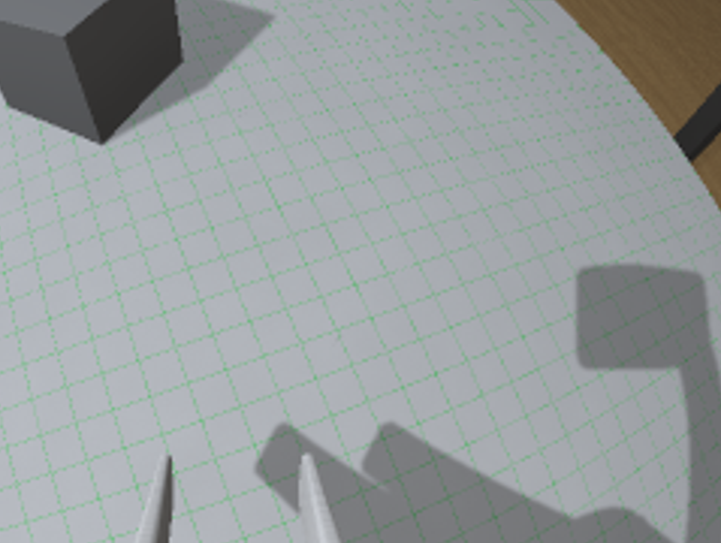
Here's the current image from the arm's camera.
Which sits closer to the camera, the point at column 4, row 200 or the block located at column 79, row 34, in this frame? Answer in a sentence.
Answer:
Of the point at column 4, row 200 and the block located at column 79, row 34, the shallower in depth is the block located at column 79, row 34.
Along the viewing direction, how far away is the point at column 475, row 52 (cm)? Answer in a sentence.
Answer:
Looking through the camera, the point at column 475, row 52 is about 23.0cm away.
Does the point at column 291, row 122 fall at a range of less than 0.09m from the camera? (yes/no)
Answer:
no
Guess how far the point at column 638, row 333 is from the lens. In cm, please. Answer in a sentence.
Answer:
The estimated depth of the point at column 638, row 333 from the camera is 17.9cm.
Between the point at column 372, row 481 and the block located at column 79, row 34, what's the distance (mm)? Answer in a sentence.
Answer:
The distance from the point at column 372, row 481 to the block located at column 79, row 34 is 154mm.
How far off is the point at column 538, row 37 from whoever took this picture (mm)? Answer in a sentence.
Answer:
The camera sees the point at column 538, row 37 at a depth of 249mm.
